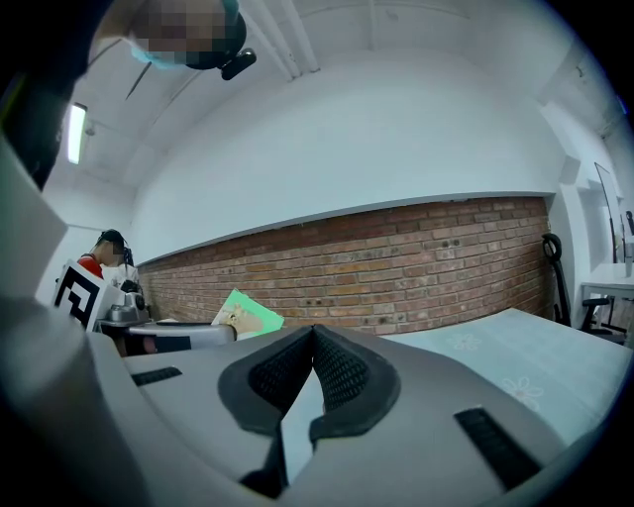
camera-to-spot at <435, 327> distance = 62cm
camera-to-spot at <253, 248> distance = 96cm
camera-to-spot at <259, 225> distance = 80cm
